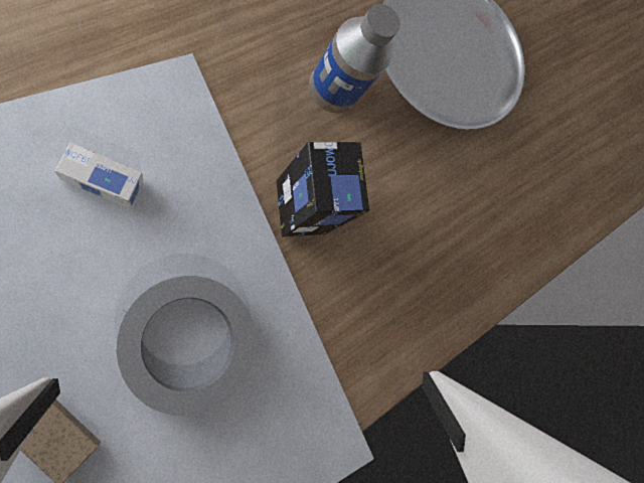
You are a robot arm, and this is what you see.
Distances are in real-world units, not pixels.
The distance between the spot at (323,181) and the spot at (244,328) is 14.2 cm.
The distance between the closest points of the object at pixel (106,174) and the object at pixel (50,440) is 16.6 cm.
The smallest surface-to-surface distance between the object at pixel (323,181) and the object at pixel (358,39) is 7.7 cm.
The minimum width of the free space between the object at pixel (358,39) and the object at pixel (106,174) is 19.4 cm.
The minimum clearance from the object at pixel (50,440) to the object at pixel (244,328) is 4.4 cm.
